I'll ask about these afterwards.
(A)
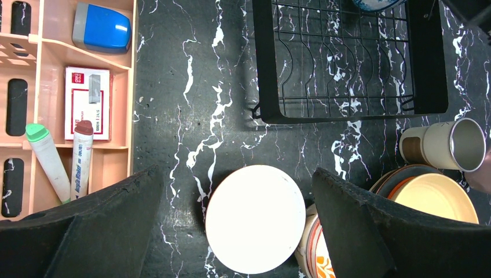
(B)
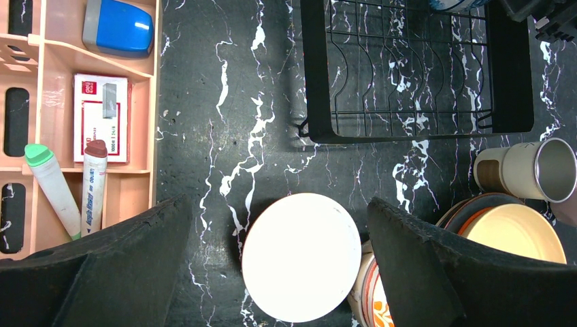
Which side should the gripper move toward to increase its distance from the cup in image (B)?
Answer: left
